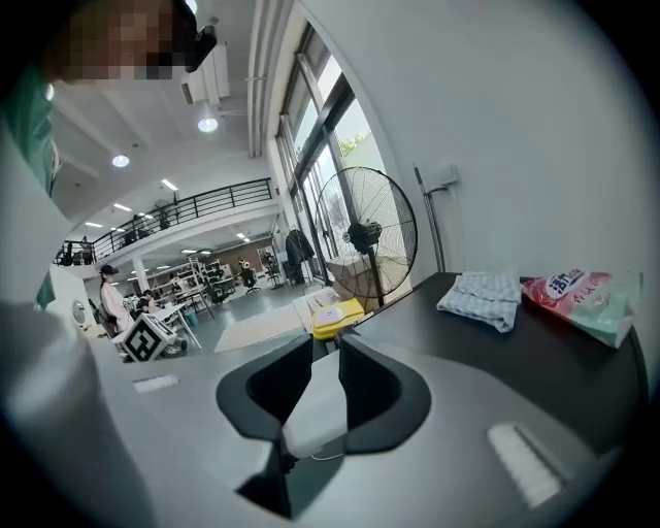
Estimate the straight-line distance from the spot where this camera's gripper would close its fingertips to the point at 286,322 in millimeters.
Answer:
2423

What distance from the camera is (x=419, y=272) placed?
0.88 meters

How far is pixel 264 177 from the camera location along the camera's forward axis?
14.916 ft

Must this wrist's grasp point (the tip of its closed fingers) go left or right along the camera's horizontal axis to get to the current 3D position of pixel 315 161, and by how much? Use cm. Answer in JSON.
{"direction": "left", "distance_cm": 20.2}

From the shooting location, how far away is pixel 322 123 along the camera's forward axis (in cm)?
168.7

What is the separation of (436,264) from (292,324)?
2010 mm

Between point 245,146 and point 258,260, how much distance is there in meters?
4.23

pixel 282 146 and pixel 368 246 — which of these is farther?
pixel 282 146

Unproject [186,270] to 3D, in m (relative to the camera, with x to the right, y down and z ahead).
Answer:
(-4.994, 0.448, 4.418)

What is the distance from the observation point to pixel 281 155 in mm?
3766

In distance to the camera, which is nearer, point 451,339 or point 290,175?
point 451,339

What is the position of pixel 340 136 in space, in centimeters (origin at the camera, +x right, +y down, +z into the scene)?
(16.9, -150.8, 164.9)

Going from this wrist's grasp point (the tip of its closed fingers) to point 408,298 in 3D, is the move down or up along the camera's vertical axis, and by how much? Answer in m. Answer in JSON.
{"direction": "down", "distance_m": 0.070}

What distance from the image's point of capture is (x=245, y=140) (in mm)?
4105

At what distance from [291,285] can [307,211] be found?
2.21 meters

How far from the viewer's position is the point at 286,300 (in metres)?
3.27

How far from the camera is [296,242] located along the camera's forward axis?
3.31 metres

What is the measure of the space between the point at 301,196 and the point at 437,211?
298.7 centimetres

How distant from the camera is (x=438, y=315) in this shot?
1.016ft

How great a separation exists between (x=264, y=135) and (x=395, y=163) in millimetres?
4650

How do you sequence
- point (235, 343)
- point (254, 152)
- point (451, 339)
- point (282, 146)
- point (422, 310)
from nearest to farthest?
point (451, 339) < point (422, 310) < point (235, 343) < point (282, 146) < point (254, 152)

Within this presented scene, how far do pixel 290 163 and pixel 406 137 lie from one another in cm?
347.9

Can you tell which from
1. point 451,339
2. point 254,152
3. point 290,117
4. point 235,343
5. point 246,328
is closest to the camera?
point 451,339

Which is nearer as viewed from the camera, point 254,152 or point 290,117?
point 290,117

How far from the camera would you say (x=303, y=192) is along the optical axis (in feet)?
10.37

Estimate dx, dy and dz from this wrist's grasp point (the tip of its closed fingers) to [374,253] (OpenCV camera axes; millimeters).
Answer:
(309, -85, 859)

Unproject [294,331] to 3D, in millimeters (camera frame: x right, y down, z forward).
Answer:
(-430, 965, 1915)
